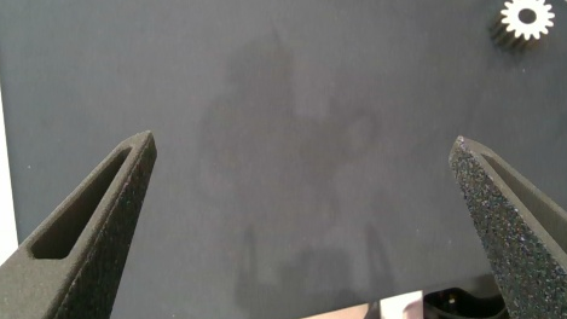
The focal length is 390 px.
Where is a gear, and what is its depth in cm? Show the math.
Pixel: (525, 23)
Edges: (501, 11), (546, 34)
Span in the image = sqrt((546 - 501)^2 + (34 - 11)^2) = 51 px
Real span ≈ 4.1 cm
Distance = focal length * real span / span in the image = 390 * 4.1 / 51 = 31.4 cm
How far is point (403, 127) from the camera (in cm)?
34.7
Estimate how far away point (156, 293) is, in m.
0.341
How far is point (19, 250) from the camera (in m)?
0.077
